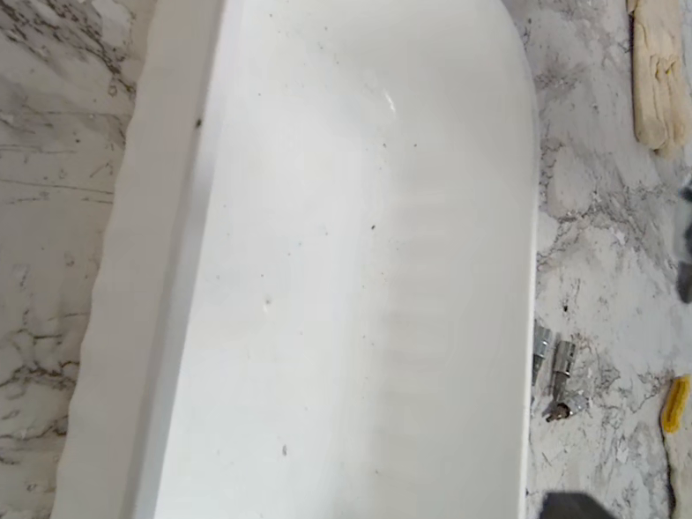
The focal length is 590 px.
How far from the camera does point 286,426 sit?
0.236m

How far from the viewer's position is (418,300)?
0.896 ft

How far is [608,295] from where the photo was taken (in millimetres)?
493

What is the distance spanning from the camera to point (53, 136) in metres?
0.161

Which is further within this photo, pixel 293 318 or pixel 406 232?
pixel 406 232

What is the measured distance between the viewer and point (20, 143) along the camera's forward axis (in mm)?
154

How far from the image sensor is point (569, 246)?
440 millimetres

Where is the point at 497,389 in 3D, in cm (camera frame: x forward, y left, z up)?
(24.3, -5.5, -4.4)

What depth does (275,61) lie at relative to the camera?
8.99 inches

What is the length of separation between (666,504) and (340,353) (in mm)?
439

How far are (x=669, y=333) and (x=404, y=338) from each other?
0.420 meters

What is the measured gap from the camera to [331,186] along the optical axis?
0.836 ft

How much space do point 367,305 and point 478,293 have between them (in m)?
0.048

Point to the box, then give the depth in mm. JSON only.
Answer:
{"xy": [316, 240], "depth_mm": 248}

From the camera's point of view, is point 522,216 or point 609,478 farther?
point 609,478

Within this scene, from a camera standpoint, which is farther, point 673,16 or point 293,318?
point 673,16

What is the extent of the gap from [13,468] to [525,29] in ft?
1.231

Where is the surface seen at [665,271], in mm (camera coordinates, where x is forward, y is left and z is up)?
(600, -284, -5)
